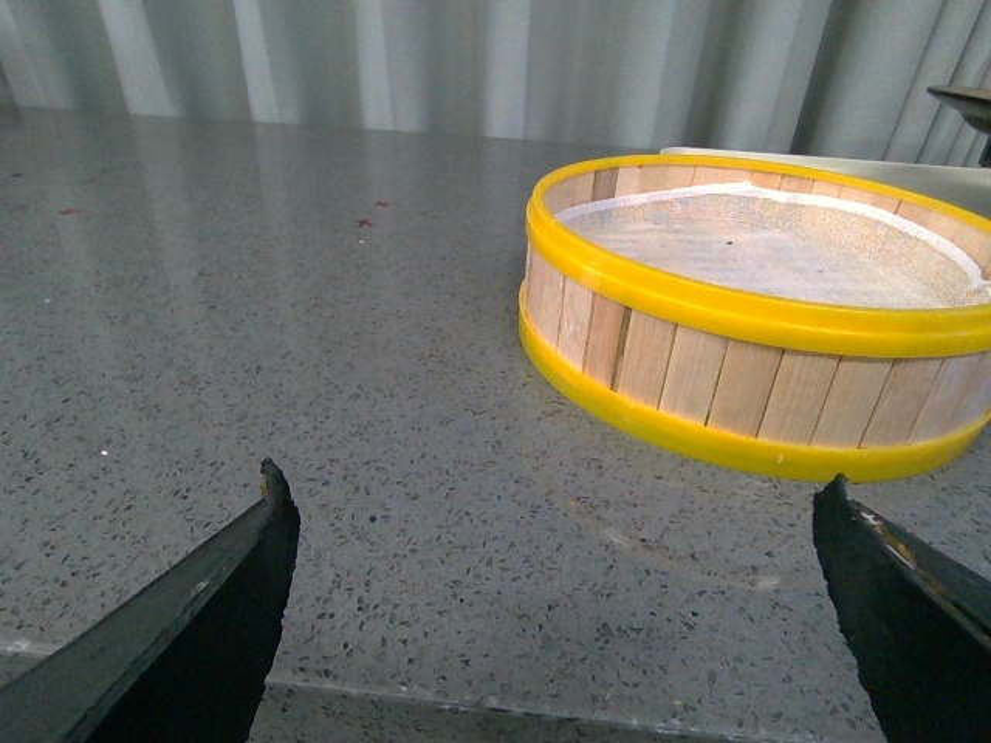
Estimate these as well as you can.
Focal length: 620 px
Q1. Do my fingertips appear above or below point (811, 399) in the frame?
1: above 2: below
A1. 2: below

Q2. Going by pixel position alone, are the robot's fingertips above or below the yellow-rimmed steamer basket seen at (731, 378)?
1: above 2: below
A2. 2: below

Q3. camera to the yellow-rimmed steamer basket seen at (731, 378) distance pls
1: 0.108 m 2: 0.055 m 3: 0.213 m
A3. 3: 0.213 m

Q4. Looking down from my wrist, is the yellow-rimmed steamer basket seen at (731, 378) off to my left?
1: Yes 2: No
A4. 2: No

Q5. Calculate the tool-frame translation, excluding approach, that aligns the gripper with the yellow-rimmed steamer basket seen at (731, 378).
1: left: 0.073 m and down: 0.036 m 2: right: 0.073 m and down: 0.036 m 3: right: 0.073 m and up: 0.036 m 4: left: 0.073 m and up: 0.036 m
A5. 2: right: 0.073 m and down: 0.036 m

